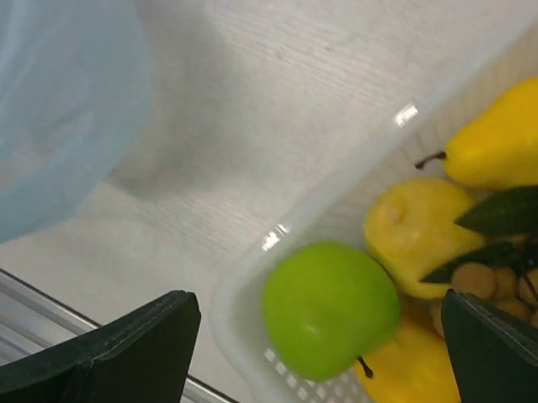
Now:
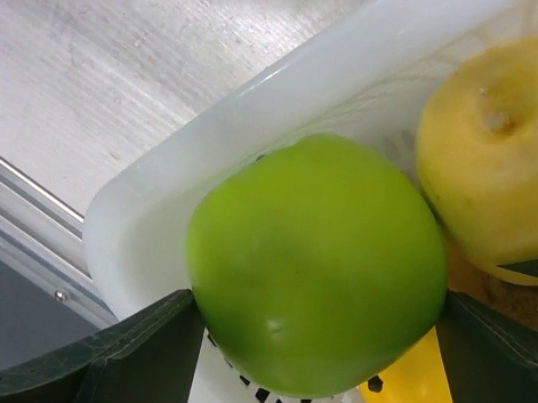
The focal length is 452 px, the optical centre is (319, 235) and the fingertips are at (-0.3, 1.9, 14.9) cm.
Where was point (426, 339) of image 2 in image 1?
[392, 338]
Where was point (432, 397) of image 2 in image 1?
[422, 388]
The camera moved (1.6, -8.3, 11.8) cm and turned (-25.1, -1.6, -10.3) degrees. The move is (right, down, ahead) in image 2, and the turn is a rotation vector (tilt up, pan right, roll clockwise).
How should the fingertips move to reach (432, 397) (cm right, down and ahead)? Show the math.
Match in image 1: (422, 388)
Lens distortion: small
With the camera's turn undone = (422, 388) rotated by (25.1, 1.6, 10.3) degrees = (419, 202)
Disparity in y = 202 − 397 = -195 px
Pixels from centre = 202 − 235 = -33 px
Depth = (focal length × move down − pixels from centre × move ahead) / disparity = (452 × (-8.3) − (-33) × 11.8) / (-195) = (-3751.6 − (-389.4)) / (-195) = -3362.2 / (-195) = 17.2 cm
Right of the camera = (x − centre x) × depth / focal length = (432 − 319) × 17.2 / 452 = 4.3 cm
Down from the camera = (y − centre y) × depth / focal length = (397 − 235) × 17.2 / 452 = 6.2 cm
Offset = (right, down, depth) − fingertips = (4.3, 6.2, 17.2) − (-0.3, 1.9, 14.9) = (4.6, 4.3, 2.3) cm
Between the fingers? no
